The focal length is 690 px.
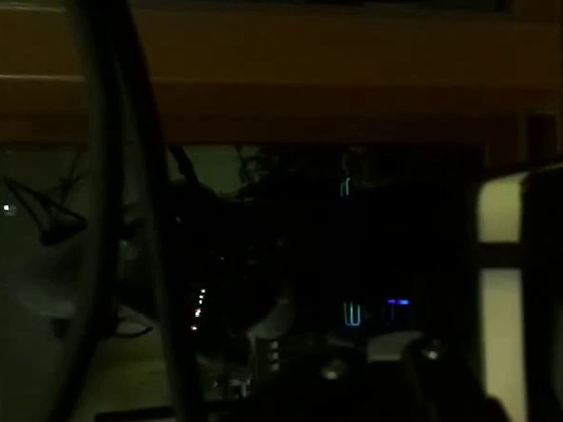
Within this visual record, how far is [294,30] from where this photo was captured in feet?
0.975

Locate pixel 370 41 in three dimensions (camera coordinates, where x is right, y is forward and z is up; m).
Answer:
(0.039, 0.301, 0.073)

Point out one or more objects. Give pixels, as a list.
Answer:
- dark band (501,256)

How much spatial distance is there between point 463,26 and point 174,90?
130 millimetres

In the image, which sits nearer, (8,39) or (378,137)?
(8,39)

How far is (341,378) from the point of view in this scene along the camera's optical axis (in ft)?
0.386

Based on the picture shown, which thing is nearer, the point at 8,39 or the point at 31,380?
the point at 8,39

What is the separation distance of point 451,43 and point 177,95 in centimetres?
12.2

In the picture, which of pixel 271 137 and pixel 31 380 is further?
pixel 31 380

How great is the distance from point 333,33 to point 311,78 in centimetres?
2.3

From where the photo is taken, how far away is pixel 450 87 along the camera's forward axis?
0.305 m

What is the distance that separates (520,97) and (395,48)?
0.235 feet

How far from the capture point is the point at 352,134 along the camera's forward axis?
386mm

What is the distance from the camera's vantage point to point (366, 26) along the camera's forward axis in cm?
30.2

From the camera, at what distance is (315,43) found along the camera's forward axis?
297 millimetres

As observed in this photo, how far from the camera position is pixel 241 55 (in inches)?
11.49

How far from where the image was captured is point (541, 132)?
0.379 m

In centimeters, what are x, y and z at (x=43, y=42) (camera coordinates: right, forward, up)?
(-8.9, 28.2, 6.4)
